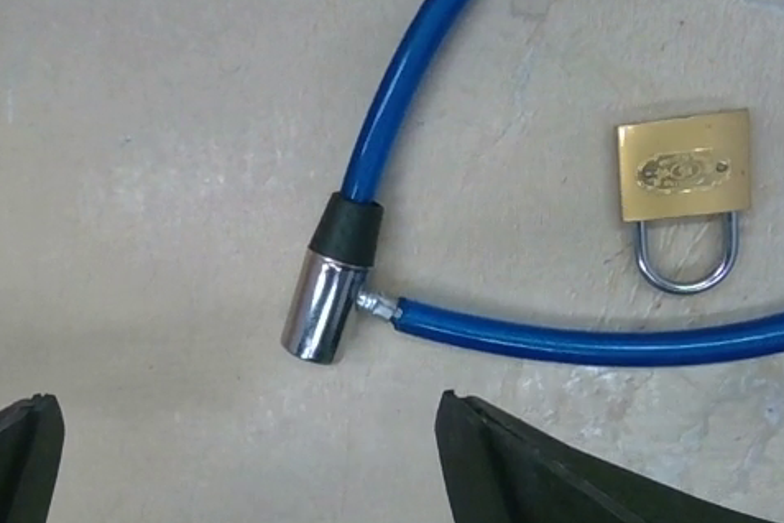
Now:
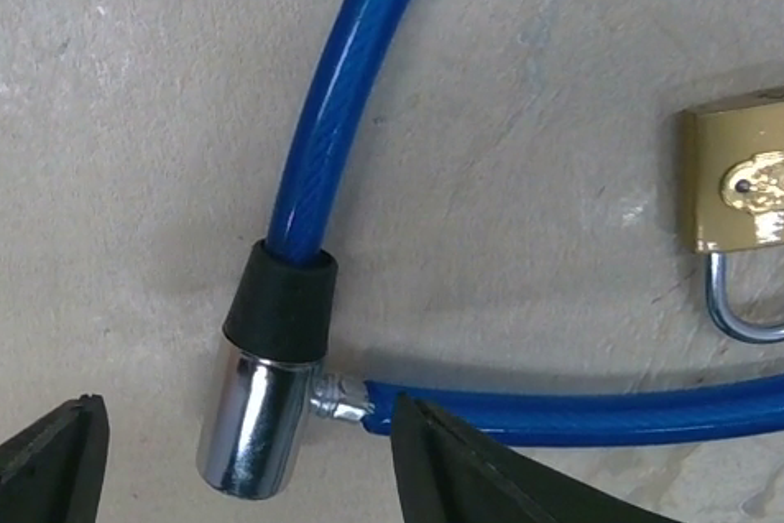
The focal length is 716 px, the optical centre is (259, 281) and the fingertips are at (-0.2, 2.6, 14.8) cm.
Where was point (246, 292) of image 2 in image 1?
[324, 220]
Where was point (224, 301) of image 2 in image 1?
[311, 229]
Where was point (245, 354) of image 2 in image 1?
[319, 257]
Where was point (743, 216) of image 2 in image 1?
[653, 195]
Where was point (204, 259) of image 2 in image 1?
[304, 205]
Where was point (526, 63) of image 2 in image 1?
[514, 93]
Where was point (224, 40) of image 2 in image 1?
[330, 70]
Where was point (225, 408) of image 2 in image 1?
[304, 296]
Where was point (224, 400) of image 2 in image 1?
[304, 290]
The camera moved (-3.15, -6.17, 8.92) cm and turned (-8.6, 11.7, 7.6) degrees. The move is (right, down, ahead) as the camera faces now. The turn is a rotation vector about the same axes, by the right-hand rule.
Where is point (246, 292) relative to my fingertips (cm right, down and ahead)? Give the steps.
In image 1: (324, 220)
Lens distortion: small
Corrected for the turn = (324, 220) rotated by (8.6, -11.7, -7.6) degrees = (161, 111)
Shift in y = 111 - 292 = -181 px
Pixels from centre = 111 - 281 = -170 px
Depth = (focal length * move down - pixels from centre * move ahead) / shift = (716 * (-6.17) - (-170) * 8.92) / (-181) = (-4417.72 - (-1516.4)) / (-181) = -2901.32 / (-181) = 16.0 cm
Right of the camera = (x - centre x) * depth / focal length = (246 - 259) * 16.0 / 716 = -0.3 cm
Down from the camera = (y - centre y) * depth / focal length = (292 - 281) * 16.0 / 716 = 0.2 cm
From the fingertips = (right, down, depth) - fingertips = (-0.3, 0.2, 16.0) - (-0.2, 2.6, 14.8) = (-0.1, -2.4, 1.2) cm
Would the fingertips close on that exact spot? no
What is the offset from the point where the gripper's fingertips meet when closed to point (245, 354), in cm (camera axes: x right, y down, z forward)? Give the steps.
In image 1: (319, 257)
Lens distortion: small
Corrected for the turn = (319, 257) rotated by (8.6, -11.7, -7.6) degrees = (161, 150)
Shift in y = 150 - 354 = -204 px
Pixels from centre = 150 - 281 = -131 px
Depth = (focal length * move down - pixels from centre * move ahead) / shift = (716 * (-6.17) - (-131) * 8.92) / (-204) = (-4417.72 - (-1168.52)) / (-204) = -3249.2 / (-204) = 15.9 cm
Right of the camera = (x - centre x) * depth / focal length = (245 - 259) * 15.9 / 716 = -0.3 cm
Down from the camera = (y - centre y) * depth / focal length = (354 - 281) * 15.9 / 716 = 1.6 cm
From the fingertips = (right, down, depth) - fingertips = (-0.3, 1.6, 15.9) - (-0.2, 2.6, 14.8) = (-0.1, -1.0, 1.1) cm
Would the fingertips close on that exact spot? maybe
